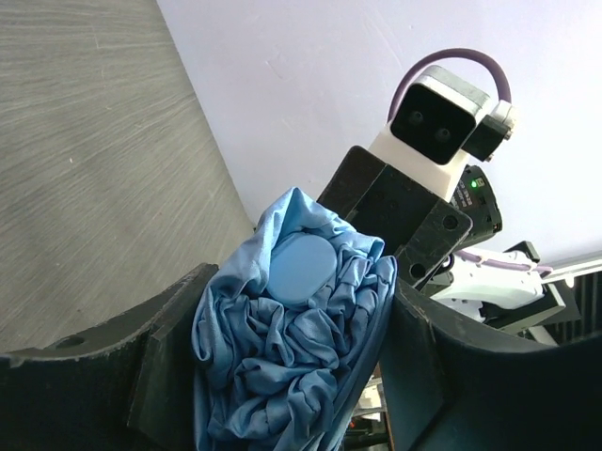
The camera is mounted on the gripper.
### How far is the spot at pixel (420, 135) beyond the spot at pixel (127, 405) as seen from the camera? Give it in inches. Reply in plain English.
In this image, the spot at pixel (420, 135) is behind the spot at pixel (127, 405) by roughly 5.6 inches.

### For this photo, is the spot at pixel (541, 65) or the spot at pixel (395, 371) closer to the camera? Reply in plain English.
Of the two, the spot at pixel (541, 65) and the spot at pixel (395, 371), the one nearest the camera is the spot at pixel (395, 371).

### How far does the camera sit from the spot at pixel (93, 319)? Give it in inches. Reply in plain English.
In camera coordinates, the spot at pixel (93, 319) has a depth of 10.9 inches.

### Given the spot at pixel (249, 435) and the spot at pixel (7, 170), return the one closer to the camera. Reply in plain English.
Of the spot at pixel (249, 435) and the spot at pixel (7, 170), the lower depth value goes to the spot at pixel (249, 435).

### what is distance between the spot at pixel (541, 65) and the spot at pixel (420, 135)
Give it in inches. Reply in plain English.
The real-world distance between the spot at pixel (541, 65) and the spot at pixel (420, 135) is approximately 23.8 inches.

